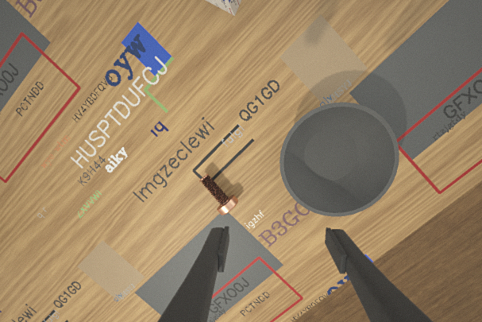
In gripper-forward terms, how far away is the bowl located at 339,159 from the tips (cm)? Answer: Still 10.8 cm.
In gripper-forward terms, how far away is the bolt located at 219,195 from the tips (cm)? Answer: Still 10.5 cm.
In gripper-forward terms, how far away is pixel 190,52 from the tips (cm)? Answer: Still 11.8 cm.
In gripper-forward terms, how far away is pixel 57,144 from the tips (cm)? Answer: Still 12.5 cm.
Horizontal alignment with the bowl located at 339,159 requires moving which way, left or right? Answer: Right!
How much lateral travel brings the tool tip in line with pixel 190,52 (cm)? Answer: About 6.0 cm to the left.
